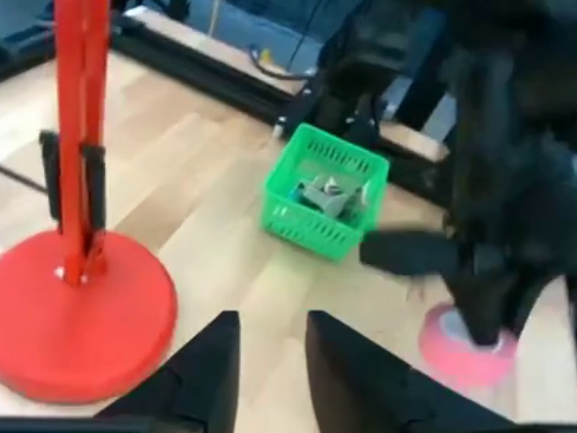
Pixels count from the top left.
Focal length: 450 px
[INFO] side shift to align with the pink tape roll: Right 7 inches.
